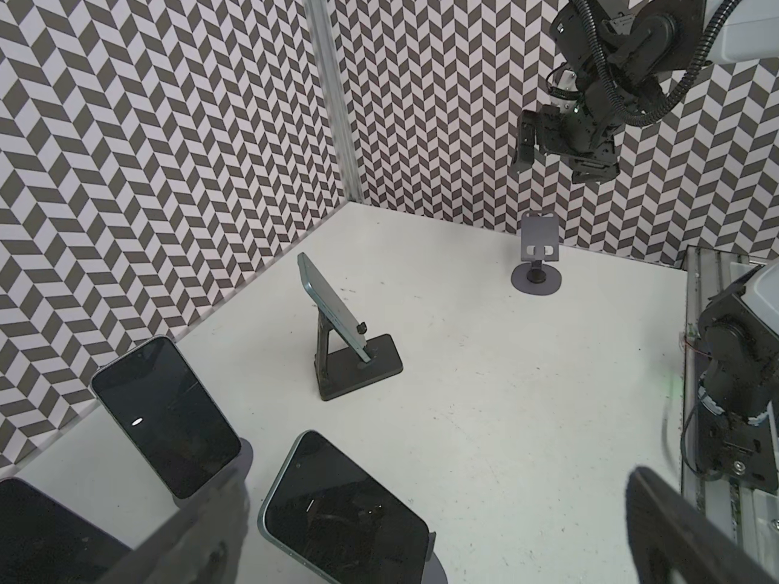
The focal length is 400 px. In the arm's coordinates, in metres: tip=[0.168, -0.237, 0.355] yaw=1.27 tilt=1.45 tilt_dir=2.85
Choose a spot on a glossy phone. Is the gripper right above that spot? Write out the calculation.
Glossy phone: at (333, 517)
Where the gripper would land: below the image
Gap right in the image ≈ -0.091 m
Gap up in the image ≈ 0.101 m
Image right, in the arm's axes = (cos(yaw), sin(yaw)) = (cos(1.27), sin(1.27)) = (0.296, 0.955)
Image up, in the arm's axes = (-sin(yaw), cos(yaw)) = (-0.955, 0.296)
Move = gap right * image right + gap up * image up = -0.091 * (0.296, 0.955) + 0.101 * (-0.955, 0.296) = (-0.123, -0.057) m
Target = tip + move = (0.168, -0.237) + (-0.123, -0.057) = (0.045, -0.294) m
Distance to move = sqrt((-0.123)^2 + (-0.057)^2) = 0.136 m
Lined up (within 0.02 m)? 0.136 >= 0.02, so no
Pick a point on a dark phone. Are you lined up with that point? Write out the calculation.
Dark phone: at (148, 389)
Where the gripper would land: below the image
Gap right in the image ≈ -0.290 m
Gap up in the image ≈ 0.214 m
Image right, in the arm's axes = (cos(yaw), sin(yaw)) = (cos(1.27), sin(1.27)) = (0.296, 0.955)
Image up, in the arm's axes = (-sin(yaw), cos(yaw)) = (-0.955, 0.296)
Move = gap right * image right + gap up * image up = -0.290 * (0.296, 0.955) + 0.214 * (-0.955, 0.296) = (-0.290, -0.214) m
Target = tip + move = (0.168, -0.237) + (-0.290, -0.214) = (-0.122, -0.451) m
Distance to move = sqrt((-0.290)^2 + (-0.214)^2) = 0.360 m
Lined up (within 0.02 m)? 0.360 >= 0.02, so no
